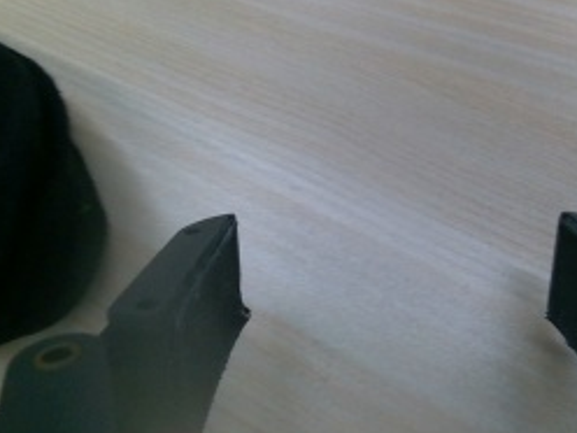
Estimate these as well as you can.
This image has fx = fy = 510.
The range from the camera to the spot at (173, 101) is 6.0 inches.
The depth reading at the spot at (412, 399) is 4.3 inches.
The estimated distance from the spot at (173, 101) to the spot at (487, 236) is 3.8 inches.
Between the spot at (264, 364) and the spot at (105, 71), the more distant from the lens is the spot at (105, 71).
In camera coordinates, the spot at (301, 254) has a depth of 5.0 inches.
